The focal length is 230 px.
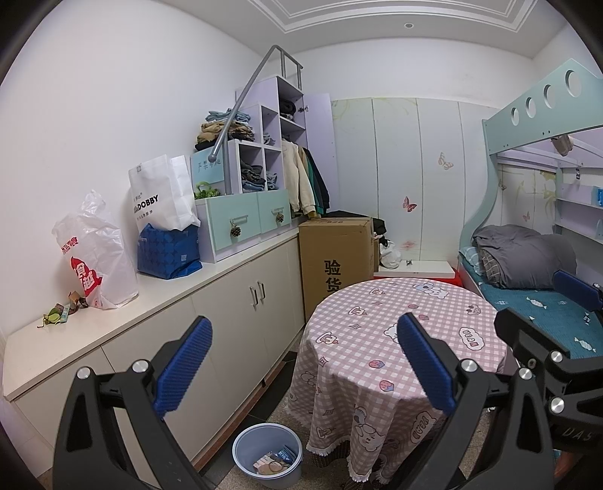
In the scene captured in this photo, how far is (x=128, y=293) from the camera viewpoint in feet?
2.011

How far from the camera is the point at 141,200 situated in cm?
76.6

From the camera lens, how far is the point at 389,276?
1688mm

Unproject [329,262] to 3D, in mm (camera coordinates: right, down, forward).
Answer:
(167, 64, 1446)

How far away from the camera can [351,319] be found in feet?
1.984

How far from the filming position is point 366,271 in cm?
138.2

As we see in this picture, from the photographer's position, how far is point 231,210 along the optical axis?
3.466 ft

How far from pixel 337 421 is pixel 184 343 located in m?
0.555

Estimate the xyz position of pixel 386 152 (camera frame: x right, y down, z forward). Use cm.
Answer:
(70.0, -84.7, 174.1)

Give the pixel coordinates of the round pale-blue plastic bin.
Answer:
[268, 452]

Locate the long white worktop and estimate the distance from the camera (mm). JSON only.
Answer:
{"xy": [158, 298], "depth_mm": 646}

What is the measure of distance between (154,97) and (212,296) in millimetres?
1141

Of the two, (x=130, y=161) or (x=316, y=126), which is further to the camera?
(x=316, y=126)

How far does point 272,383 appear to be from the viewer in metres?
1.214

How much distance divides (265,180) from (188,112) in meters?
0.687

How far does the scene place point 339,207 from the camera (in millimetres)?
2017

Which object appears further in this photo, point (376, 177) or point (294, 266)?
point (376, 177)

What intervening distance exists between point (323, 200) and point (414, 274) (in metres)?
0.910

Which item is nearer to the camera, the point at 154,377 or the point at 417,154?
the point at 154,377
